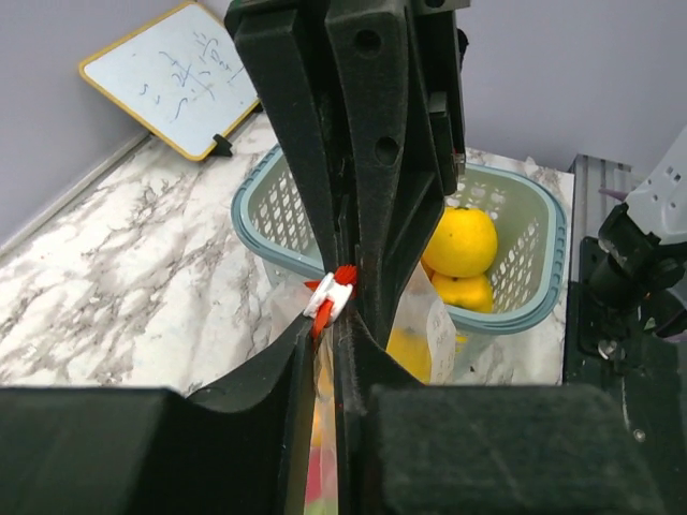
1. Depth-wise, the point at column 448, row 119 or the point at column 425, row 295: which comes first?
The point at column 448, row 119.
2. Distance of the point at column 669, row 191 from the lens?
394 millimeters.
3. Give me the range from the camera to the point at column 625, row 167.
724 millimeters.
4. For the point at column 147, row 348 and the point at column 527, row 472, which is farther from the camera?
The point at column 147, row 348.
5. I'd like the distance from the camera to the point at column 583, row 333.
510 millimeters.
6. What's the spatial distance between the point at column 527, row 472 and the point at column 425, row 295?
202 millimeters.
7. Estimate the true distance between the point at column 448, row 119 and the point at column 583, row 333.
454 millimeters.
